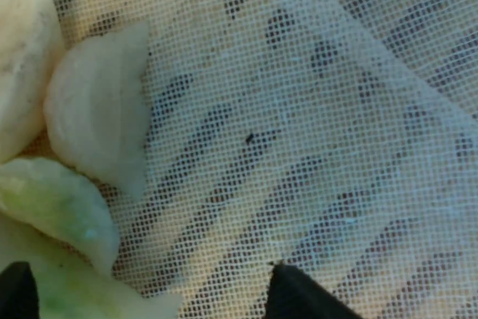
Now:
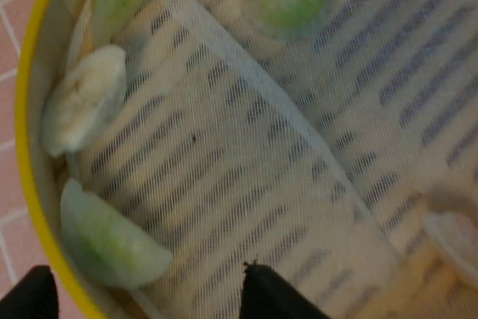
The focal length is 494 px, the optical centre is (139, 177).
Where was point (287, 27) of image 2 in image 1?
out of view
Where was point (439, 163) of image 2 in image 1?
out of view
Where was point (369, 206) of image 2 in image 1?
out of view
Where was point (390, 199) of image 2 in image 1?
out of view
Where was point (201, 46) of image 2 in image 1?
out of view
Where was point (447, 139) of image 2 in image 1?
out of view
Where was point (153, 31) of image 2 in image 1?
out of view
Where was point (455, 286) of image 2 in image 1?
out of view
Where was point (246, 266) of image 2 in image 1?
on the gripper
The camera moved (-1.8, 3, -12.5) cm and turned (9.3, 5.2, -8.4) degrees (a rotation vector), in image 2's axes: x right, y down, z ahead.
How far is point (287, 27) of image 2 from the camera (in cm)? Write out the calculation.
Same point in image 1: out of view, so can't triangulate
Estimated depth ≈ 25.4 cm
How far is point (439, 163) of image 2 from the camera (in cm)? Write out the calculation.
Same point in image 1: out of view, so can't triangulate
Estimated depth ≈ 25.0 cm
